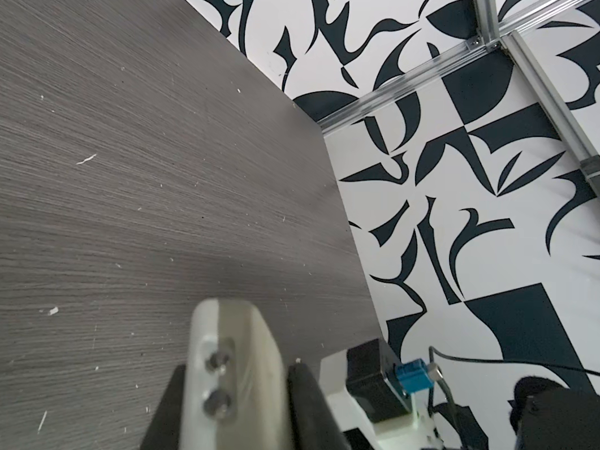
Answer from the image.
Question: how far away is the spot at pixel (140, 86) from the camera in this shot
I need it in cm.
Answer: 37.6 centimetres.

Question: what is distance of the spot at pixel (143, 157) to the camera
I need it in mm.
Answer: 350 millimetres.

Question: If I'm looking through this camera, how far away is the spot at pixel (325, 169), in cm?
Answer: 89.8 centimetres.

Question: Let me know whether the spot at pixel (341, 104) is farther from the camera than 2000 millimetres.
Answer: No.

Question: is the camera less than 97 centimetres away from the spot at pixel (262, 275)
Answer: Yes.

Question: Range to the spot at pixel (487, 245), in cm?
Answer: 83.8 centimetres.

